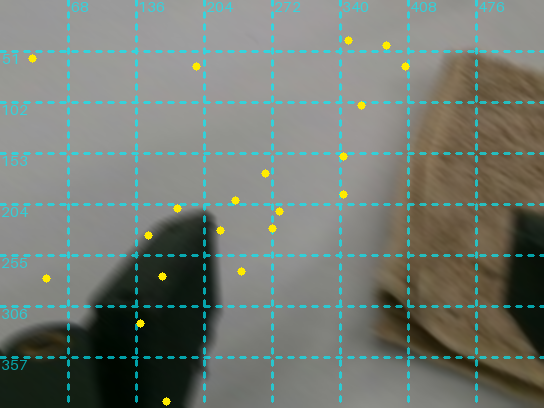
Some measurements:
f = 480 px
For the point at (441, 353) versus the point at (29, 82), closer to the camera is the point at (441, 353).
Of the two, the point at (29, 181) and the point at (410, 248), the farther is the point at (29, 181).
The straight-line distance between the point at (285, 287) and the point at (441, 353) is five centimetres.
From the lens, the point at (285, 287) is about sixteen centimetres away.
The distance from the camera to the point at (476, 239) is fifteen centimetres.
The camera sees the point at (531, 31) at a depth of twenty-five centimetres.
